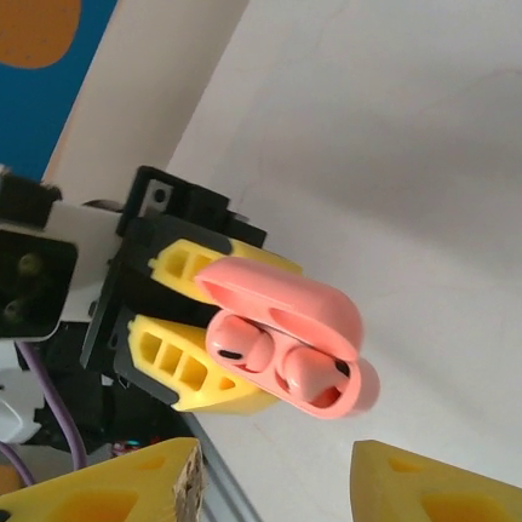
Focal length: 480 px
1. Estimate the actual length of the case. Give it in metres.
0.064 meters
